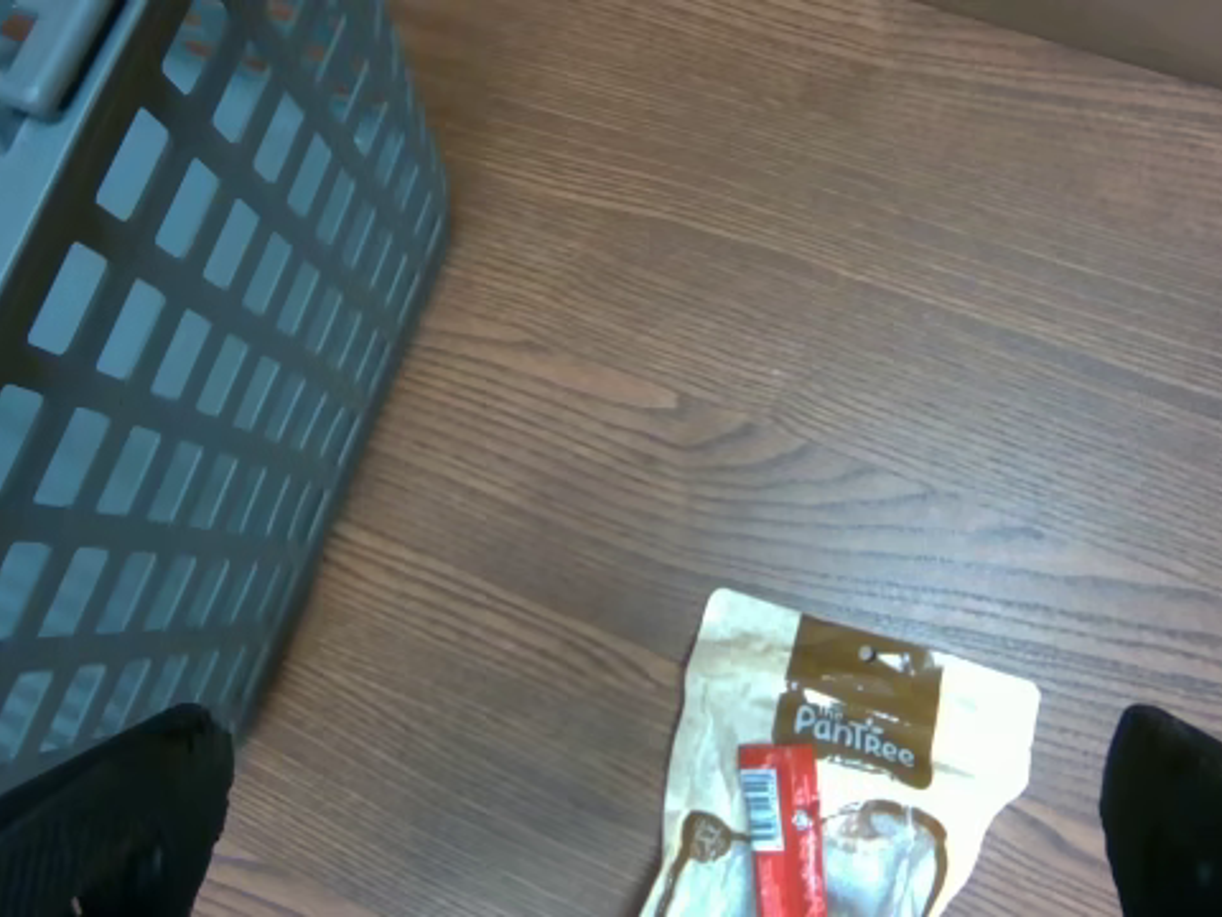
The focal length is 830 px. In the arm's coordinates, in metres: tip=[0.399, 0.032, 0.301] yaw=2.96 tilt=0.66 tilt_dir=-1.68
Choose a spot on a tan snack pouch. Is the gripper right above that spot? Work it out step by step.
Tan snack pouch: pixel (843, 839)
Going straight down, the gripper lands at: (683, 663)
Offset right in the image ≈ 0.069 m
Offset up in the image ≈ -0.070 m
Image right, in the arm's axes = (cos(yaw), sin(yaw)) = (cos(2.96), sin(2.96)) = (-0.984, 0.181)
Image up, in the arm's axes = (-sin(yaw), cos(yaw)) = (-0.181, -0.984)
Move = offset right · image right + offset up · image up = 0.069 · (-0.984, 0.181) + (-0.070) · (-0.181, -0.984) = (-0.055, 0.081) m
Goal = tip + move = (0.399, 0.032) + (-0.055, 0.081) = (0.344, 0.113) m
Distance to move = √((-0.055)² + 0.081²) = 0.098 m
Lined up (within 0.02 m)? 0.098 ≥ 0.02, so no
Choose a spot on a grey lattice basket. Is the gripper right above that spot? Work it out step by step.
Grey lattice basket: pixel (166, 284)
Going straight down, the gripper lands at: (683, 663)
Offset right in the image ≈ -0.135 m
Offset up in the image ≈ 0.102 m
Image right, in the arm's axes = (cos(yaw), sin(yaw)) = (cos(2.96), sin(2.96)) = (-0.984, 0.181)
Image up, in the arm's axes = (-sin(yaw), cos(yaw)) = (-0.181, -0.984)
Move = offset right · image right + offset up · image up = -0.135 · (-0.984, 0.181) + 0.102 · (-0.181, -0.984) = (0.114, -0.125) m
Goal = tip + move = (0.399, 0.032) + (0.114, -0.125) = (0.513, -0.093) m
Distance to move = √(0.114² + (-0.125)²) = 0.169 m
Lined up (within 0.02 m)? 0.169 ≥ 0.02, so no
